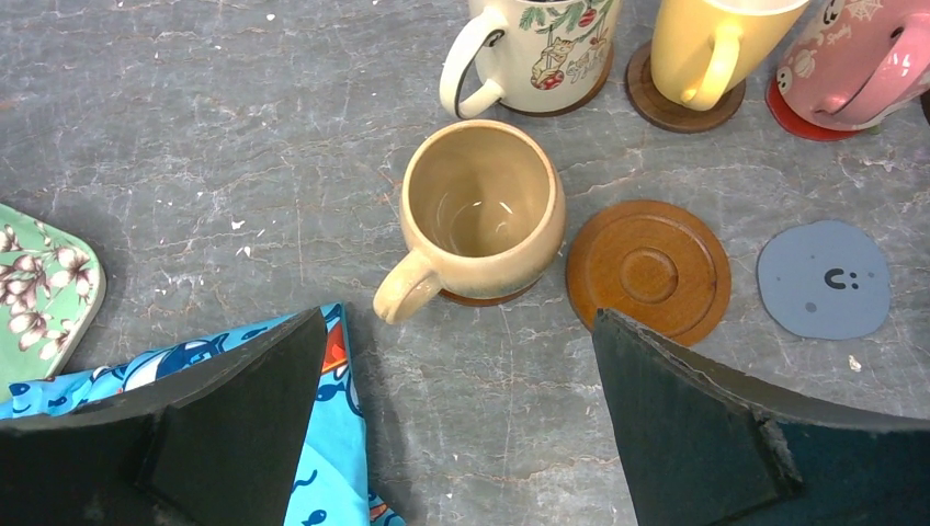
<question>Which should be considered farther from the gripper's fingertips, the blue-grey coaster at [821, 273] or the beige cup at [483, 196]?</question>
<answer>The blue-grey coaster</answer>
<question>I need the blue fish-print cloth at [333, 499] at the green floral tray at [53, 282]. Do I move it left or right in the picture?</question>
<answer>Left</answer>
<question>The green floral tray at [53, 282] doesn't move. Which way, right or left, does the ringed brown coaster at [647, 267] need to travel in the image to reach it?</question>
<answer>Left</answer>
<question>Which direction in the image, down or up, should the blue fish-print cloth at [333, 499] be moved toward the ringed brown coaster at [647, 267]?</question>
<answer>Up</answer>
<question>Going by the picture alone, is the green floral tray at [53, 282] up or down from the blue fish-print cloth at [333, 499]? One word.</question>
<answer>Up</answer>
